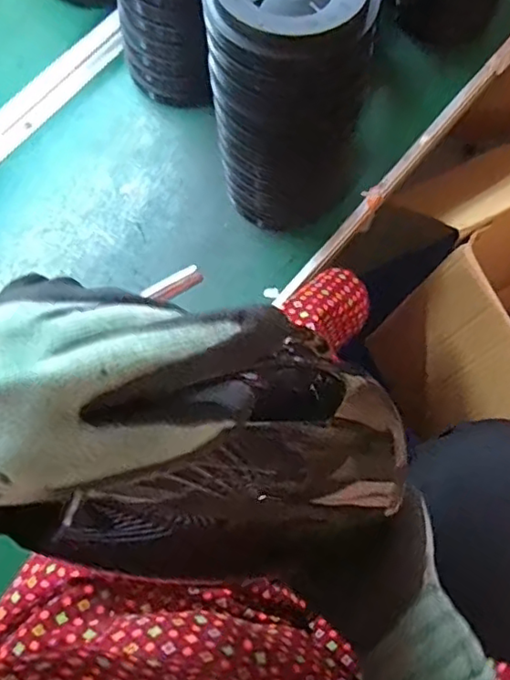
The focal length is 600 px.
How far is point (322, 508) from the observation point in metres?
0.32

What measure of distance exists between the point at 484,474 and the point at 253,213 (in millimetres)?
340

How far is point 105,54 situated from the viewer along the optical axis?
0.69m

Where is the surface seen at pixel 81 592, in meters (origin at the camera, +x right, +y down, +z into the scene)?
(-0.119, 0.175, 0.425)

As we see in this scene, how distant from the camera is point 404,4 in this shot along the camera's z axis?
670 millimetres

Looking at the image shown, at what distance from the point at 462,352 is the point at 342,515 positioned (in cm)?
40.7

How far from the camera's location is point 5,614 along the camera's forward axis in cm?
43.8

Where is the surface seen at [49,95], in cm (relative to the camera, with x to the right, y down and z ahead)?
(-22.3, -26.9, 68.1)

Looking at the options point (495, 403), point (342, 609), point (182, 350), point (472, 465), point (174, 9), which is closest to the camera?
point (182, 350)

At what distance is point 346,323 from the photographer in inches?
22.10

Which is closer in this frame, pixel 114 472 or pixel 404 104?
pixel 114 472

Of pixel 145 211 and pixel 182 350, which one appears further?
pixel 145 211

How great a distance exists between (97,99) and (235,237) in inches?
8.95

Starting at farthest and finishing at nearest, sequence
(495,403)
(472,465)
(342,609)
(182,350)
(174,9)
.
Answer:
1. (495,403)
2. (174,9)
3. (472,465)
4. (342,609)
5. (182,350)

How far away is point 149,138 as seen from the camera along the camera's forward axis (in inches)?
26.06

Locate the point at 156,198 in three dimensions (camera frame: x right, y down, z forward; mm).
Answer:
(-101, -149, 641)

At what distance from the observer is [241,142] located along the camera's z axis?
0.54 metres

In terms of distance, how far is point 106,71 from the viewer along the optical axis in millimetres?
689

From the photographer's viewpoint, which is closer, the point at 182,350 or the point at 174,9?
the point at 182,350

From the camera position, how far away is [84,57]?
0.69 metres

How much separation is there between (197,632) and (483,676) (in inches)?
6.68

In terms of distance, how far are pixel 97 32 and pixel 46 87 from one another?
8.5 cm

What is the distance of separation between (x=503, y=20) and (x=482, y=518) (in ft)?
2.06
